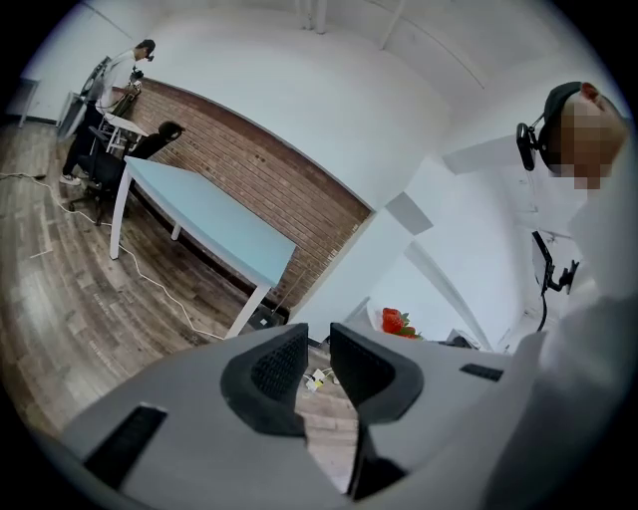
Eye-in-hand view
ok so the spot at pixel 275,178 and the spot at pixel 286,250, which one is further away from the camera in this shot
spot at pixel 275,178
Q: distance between the spot at pixel 241,240 and the spot at pixel 430,158, in inches? Just the number.
59.3
What's the camera depth reading for the spot at pixel 241,240, in inches? Just the number.
28.7
Estimate the camera's range to the spot at pixel 331,206. Answer in inches. Just the number.
52.3
